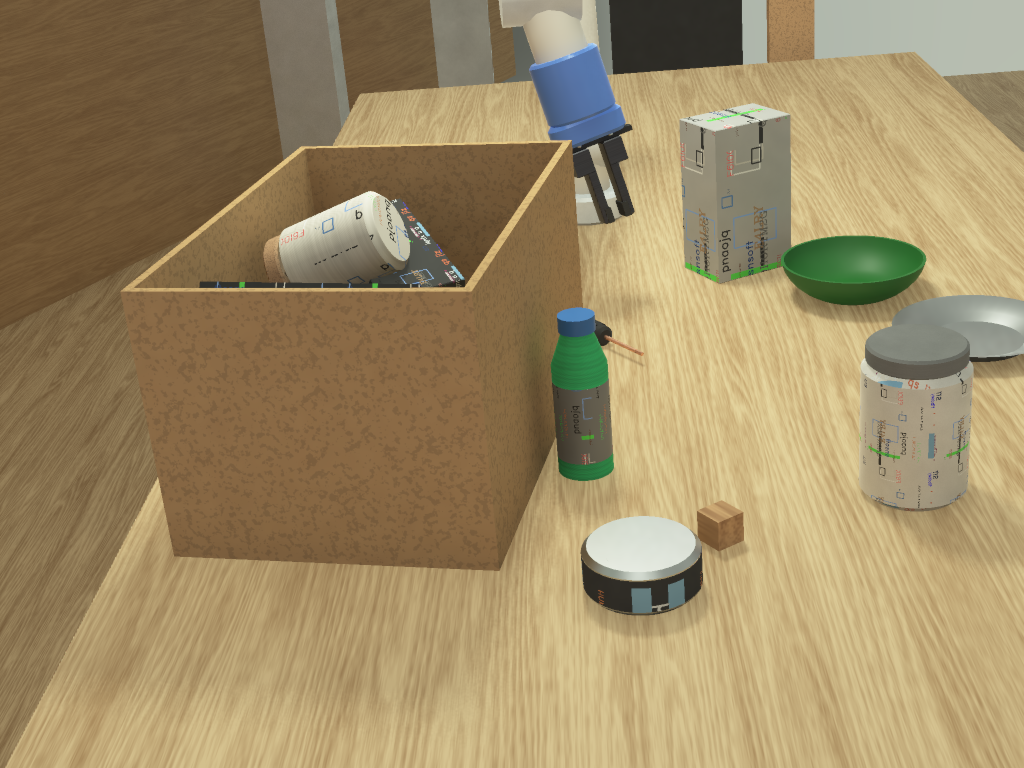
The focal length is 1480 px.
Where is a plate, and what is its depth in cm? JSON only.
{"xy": [975, 321], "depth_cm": 142.6}
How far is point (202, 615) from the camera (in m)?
1.064
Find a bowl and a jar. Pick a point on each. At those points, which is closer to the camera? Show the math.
Bowl: pixel (853, 267), depth ≈ 156.8 cm
Jar: pixel (915, 417), depth ≈ 107.7 cm
Compare the depths: 107.7 < 156.8
Closer to the camera: jar
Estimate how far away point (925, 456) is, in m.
1.088
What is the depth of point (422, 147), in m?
1.359
